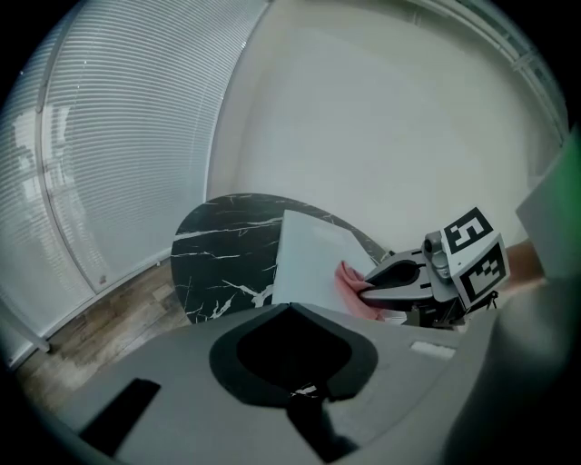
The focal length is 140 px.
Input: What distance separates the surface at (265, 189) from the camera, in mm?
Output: 1192 millimeters
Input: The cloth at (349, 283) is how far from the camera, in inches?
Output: 7 inches
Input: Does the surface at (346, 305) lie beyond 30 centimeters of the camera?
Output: No
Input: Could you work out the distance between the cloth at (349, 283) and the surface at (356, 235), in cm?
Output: 50 centimeters
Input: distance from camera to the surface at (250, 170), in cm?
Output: 118 centimeters
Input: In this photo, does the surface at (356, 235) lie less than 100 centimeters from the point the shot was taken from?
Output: Yes
